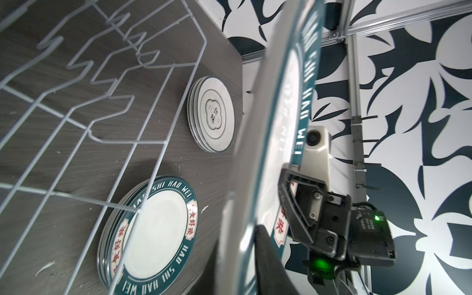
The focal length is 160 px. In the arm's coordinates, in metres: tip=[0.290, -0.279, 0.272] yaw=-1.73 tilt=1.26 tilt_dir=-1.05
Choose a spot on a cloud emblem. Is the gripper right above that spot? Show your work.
Cloud emblem: at (211, 114)
Where the gripper would land: (38, 204)
Gap right in the image ≈ 0.298 m
Gap up in the image ≈ 0.192 m
Image right, in the arm's axes = (cos(yaw), sin(yaw)) = (cos(-1.73), sin(-1.73)) = (-0.159, -0.987)
Image up, in the arm's axes = (-sin(yaw), cos(yaw)) = (0.987, -0.159)
Move = gap right · image right + gap up · image up = 0.298 · (-0.159, -0.987) + 0.192 · (0.987, -0.159) = (0.142, -0.325) m
Goal = tip + move = (0.290, -0.279) + (0.142, -0.325) = (0.432, -0.604) m
Distance to move = √(0.142² + (-0.325)²) = 0.355 m
Lined up (within 0.02 m)? 0.355 ≥ 0.02, so no
